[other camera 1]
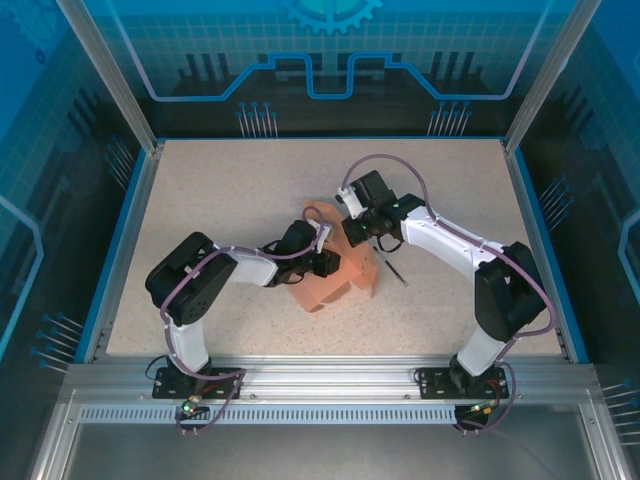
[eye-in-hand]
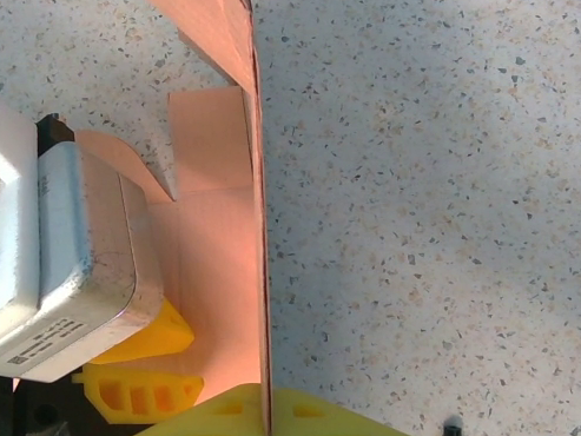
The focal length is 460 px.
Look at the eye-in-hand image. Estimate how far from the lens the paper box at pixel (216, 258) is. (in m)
0.211 m
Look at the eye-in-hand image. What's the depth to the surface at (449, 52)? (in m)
0.225 m
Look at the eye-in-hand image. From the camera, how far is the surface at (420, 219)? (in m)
0.213 m
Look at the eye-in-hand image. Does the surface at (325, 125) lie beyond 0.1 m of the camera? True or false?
true
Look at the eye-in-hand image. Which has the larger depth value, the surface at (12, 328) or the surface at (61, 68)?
the surface at (61, 68)
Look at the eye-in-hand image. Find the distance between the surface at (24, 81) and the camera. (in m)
0.232 m
